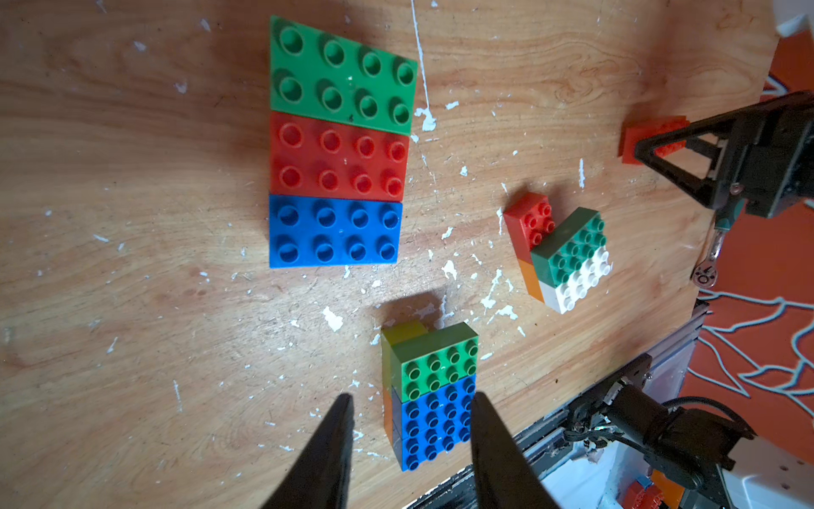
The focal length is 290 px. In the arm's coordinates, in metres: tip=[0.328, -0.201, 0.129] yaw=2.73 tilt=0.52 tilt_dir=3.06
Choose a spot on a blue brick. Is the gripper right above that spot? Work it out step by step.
Blue brick: at (320, 230)
Spot straight below the gripper: (331, 280)
Gap right in the picture ≈ -0.012 m
Gap up in the picture ≈ 0.043 m
Picture right, in the arm's axes = (cos(yaw), sin(yaw)) = (cos(2.73), sin(2.73)) = (-0.916, 0.400)
Picture up, in the arm's axes = (-sin(yaw), cos(yaw)) = (-0.400, -0.916)
Move = gap right × picture right + gap up × picture up = -0.012 × (-0.916, 0.400) + 0.043 × (-0.400, -0.916) = (-0.006, -0.044) m
Goal = tip + move = (0.328, -0.201) + (-0.006, -0.044) = (0.322, -0.245) m
Distance to move = √((-0.006)² + (-0.044)²) = 0.044 m
Lined up (within 0.02 m)? 0.044 ≥ 0.02, so no
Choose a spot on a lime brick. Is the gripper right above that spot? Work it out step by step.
Lime brick: at (430, 361)
Spot straight below the gripper: (331, 280)
Gap right in the picture ≈ 0.052 m
Gap up in the picture ≈ -0.050 m
Picture right, in the arm's axes = (cos(yaw), sin(yaw)) = (cos(2.73), sin(2.73)) = (-0.916, 0.400)
Picture up, in the arm's axes = (-sin(yaw), cos(yaw)) = (-0.400, -0.916)
Move = gap right × picture right + gap up × picture up = 0.052 × (-0.916, 0.400) + (-0.050) × (-0.400, -0.916) = (-0.028, 0.067) m
Goal = tip + move = (0.328, -0.201) + (-0.028, 0.067) = (0.300, -0.134) m
Distance to move = √((-0.028)² + 0.067²) = 0.073 m
Lined up (within 0.02 m)? 0.073 ≥ 0.02, so no
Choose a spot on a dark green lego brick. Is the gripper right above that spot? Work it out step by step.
Dark green lego brick: at (343, 82)
Spot straight below the gripper: (331, 280)
Gap right in the picture ≈ 0.003 m
Gap up in the picture ≈ 0.103 m
Picture right, in the arm's axes = (cos(yaw), sin(yaw)) = (cos(2.73), sin(2.73)) = (-0.916, 0.400)
Picture up, in the arm's axes = (-sin(yaw), cos(yaw)) = (-0.400, -0.916)
Move = gap right × picture right + gap up × picture up = 0.003 × (-0.916, 0.400) + 0.103 × (-0.400, -0.916) = (-0.044, -0.093) m
Goal = tip + move = (0.328, -0.201) + (-0.044, -0.093) = (0.284, -0.294) m
Distance to move = √((-0.044)² + (-0.093)²) = 0.103 m
Lined up (within 0.02 m)? 0.103 ≥ 0.02, so no
